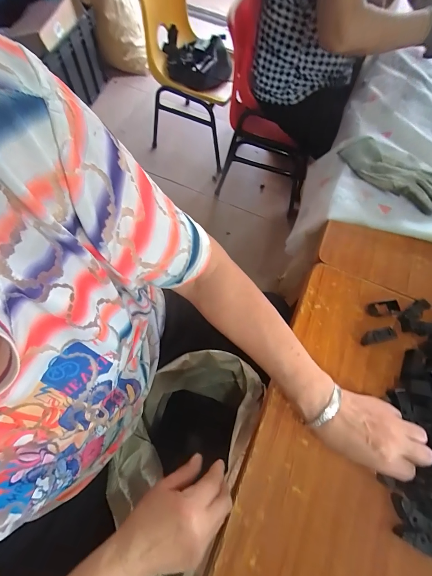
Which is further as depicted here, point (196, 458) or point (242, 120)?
point (242, 120)

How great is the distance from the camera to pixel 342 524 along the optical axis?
0.345 metres

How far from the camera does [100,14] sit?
132.9 centimetres

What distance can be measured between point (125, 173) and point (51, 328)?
13.6 cm

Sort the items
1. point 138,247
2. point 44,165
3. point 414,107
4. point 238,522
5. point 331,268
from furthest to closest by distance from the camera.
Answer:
point 414,107
point 331,268
point 238,522
point 138,247
point 44,165

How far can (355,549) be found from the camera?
334mm

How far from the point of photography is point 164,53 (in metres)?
1.084

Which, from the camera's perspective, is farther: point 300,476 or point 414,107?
point 414,107

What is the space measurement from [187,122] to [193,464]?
1187mm

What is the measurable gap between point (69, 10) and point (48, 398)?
1631 mm

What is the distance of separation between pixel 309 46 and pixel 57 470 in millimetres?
1029

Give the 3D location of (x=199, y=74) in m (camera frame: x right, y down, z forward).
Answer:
(-0.063, -0.804, 1.064)

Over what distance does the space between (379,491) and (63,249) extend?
0.458m

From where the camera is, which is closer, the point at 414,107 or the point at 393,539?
the point at 393,539

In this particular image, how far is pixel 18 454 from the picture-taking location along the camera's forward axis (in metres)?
0.230

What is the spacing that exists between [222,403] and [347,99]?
2.938 ft

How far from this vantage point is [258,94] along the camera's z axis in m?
0.878

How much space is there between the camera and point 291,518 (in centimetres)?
34.9

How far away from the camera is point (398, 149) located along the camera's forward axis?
1.960ft

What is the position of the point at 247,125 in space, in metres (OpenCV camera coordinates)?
(0.106, -0.548, 0.951)

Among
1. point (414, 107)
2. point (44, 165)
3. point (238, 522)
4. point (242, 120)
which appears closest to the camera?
point (44, 165)

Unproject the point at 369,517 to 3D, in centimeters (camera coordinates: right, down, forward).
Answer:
(18.9, 28.3, 34.9)

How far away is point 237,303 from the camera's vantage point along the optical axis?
1.114 feet
